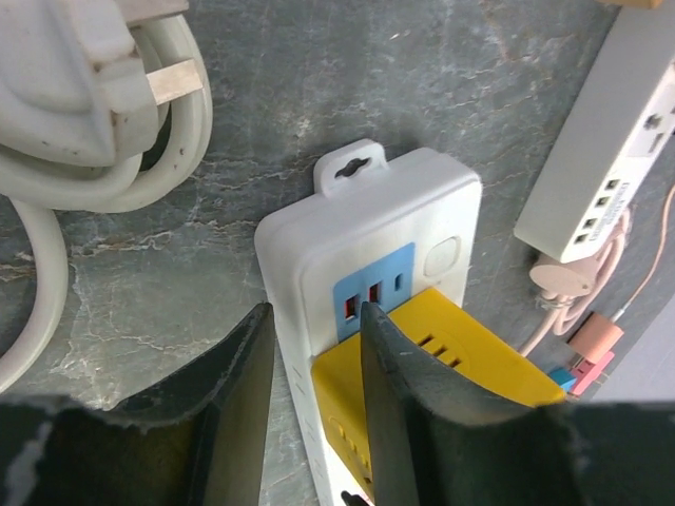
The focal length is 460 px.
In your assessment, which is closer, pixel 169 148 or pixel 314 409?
pixel 169 148

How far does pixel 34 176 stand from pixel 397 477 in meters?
0.08

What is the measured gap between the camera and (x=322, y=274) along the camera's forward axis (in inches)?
5.39

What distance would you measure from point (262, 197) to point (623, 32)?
181 mm

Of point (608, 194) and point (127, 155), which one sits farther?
point (608, 194)

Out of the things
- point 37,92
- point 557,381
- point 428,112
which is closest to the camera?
point 37,92

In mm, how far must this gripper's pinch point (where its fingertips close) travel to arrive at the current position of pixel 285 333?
19

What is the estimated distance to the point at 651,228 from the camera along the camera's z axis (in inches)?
16.28

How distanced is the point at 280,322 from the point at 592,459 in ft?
0.44

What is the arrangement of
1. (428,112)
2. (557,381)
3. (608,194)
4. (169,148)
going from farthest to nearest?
(557,381) > (608,194) > (428,112) > (169,148)

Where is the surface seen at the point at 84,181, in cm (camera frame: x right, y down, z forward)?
(-5.1, -1.4, 9.0)

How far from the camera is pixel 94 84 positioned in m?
0.07

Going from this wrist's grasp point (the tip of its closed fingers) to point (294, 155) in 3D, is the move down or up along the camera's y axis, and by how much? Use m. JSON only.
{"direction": "up", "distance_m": 0.050}

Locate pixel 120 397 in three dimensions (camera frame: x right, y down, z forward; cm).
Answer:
(-7.6, 5.1, 15.7)

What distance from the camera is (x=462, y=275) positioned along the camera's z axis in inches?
7.23

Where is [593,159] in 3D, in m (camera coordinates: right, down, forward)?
(0.122, -0.045, 0.221)

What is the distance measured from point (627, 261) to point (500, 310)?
19.7cm

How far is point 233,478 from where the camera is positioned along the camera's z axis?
0.246ft

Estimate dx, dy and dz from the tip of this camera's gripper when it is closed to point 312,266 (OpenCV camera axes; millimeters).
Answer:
(0, -15, -16)

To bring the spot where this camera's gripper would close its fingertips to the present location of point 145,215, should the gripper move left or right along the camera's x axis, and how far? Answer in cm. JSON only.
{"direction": "left", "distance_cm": 4.7}

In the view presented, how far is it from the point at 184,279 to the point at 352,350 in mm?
61

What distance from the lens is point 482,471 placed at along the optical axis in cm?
4.7

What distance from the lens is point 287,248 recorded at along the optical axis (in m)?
0.14

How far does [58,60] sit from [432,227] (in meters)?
0.12

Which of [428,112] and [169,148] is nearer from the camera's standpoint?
[169,148]

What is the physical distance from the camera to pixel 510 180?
0.23 m

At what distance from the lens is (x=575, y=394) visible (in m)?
0.55
